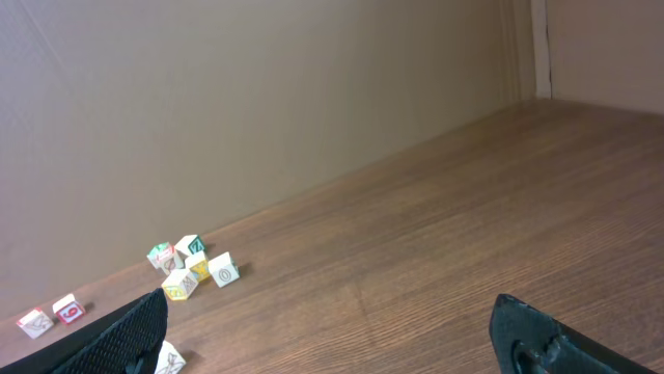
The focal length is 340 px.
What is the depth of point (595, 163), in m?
0.418
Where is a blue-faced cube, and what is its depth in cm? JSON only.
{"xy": [190, 245], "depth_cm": 55.1}
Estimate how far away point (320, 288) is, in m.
0.391
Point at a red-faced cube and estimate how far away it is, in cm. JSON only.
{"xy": [67, 310], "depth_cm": 51.5}
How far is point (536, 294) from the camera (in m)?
0.288
